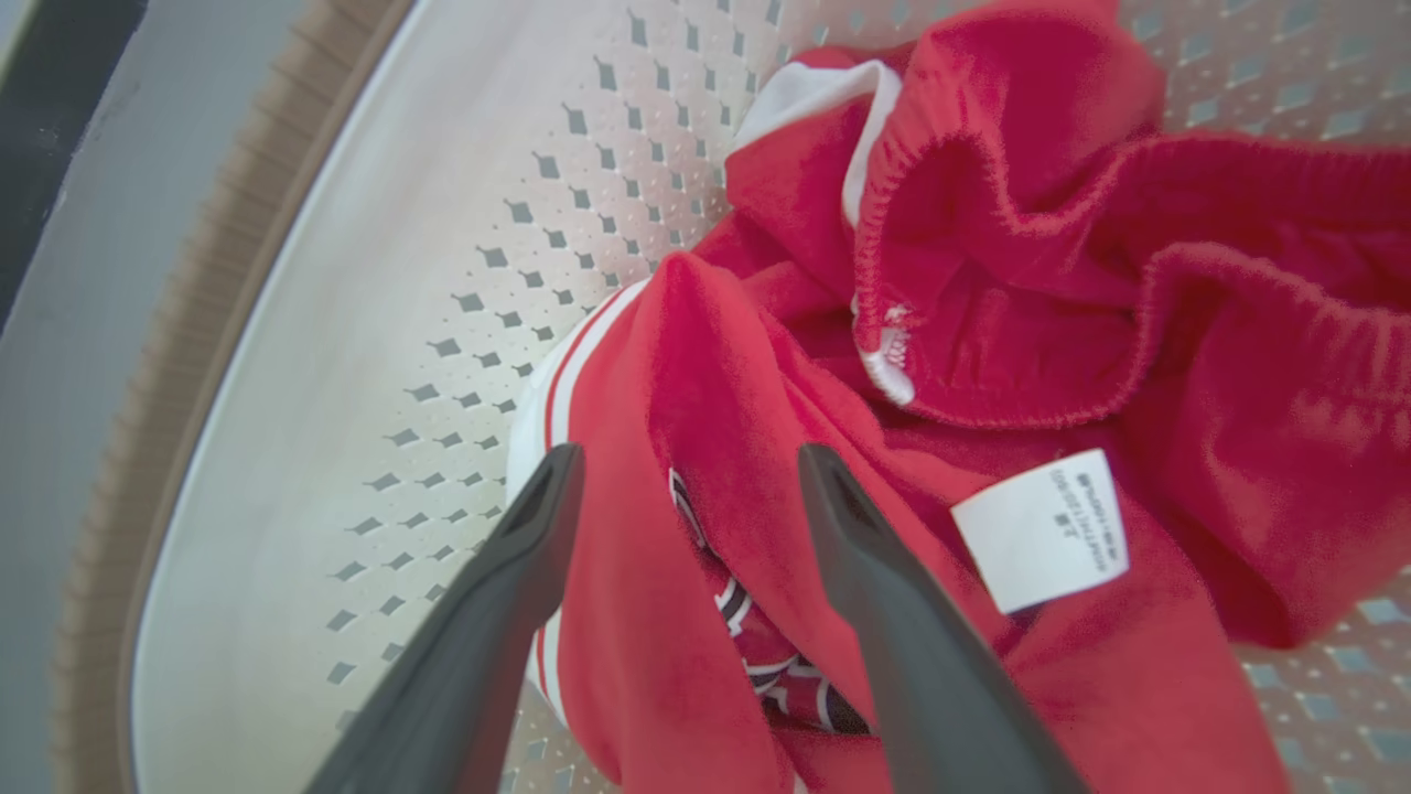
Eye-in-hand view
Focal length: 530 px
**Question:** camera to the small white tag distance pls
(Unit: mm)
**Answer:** The camera sees the small white tag at a depth of 113 millimetres.

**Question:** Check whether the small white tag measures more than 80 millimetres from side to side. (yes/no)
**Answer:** no

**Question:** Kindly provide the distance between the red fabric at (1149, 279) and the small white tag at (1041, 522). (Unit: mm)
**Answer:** Going straight from the red fabric at (1149, 279) to the small white tag at (1041, 522) covers 62 millimetres.

